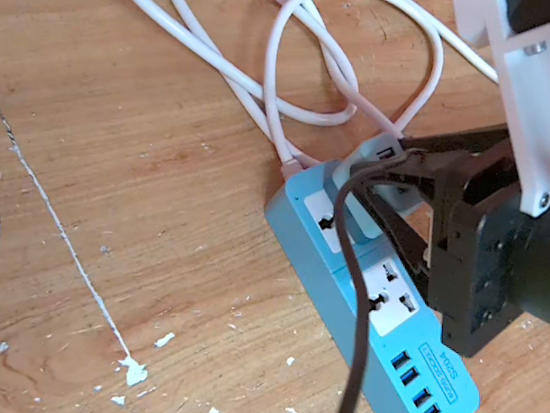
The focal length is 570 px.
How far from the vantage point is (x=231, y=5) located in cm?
39.4

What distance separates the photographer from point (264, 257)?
0.327m

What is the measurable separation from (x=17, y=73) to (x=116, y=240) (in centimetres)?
9.9

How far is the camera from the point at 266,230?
33.5cm

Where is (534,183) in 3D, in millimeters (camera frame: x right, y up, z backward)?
(98, 7, -209)

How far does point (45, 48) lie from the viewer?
1.084ft

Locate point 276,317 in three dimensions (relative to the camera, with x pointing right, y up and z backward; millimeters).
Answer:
(2, -59, -314)

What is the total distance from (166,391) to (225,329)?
4.3 centimetres

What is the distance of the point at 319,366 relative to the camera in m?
0.312

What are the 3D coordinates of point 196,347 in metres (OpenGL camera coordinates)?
(-0.039, -0.069, -0.291)

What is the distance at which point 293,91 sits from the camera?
384 millimetres

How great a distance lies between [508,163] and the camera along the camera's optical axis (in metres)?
0.225

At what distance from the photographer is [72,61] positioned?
1.094 ft

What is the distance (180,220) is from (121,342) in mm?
71

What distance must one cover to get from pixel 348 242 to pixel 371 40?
0.190m

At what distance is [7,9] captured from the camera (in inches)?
13.05

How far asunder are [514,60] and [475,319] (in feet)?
0.315

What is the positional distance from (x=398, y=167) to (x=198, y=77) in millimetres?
150
